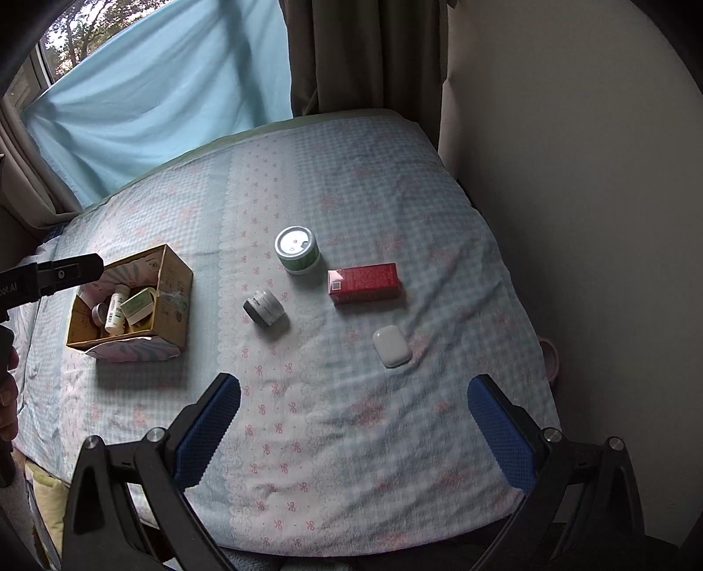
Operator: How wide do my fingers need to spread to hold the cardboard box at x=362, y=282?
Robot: approx. 2.1 in
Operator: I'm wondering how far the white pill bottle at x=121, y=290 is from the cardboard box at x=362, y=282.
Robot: approx. 20.5 in
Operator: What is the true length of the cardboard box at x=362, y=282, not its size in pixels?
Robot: approx. 4.1 in
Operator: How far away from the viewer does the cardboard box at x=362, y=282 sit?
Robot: approx. 15.4 in
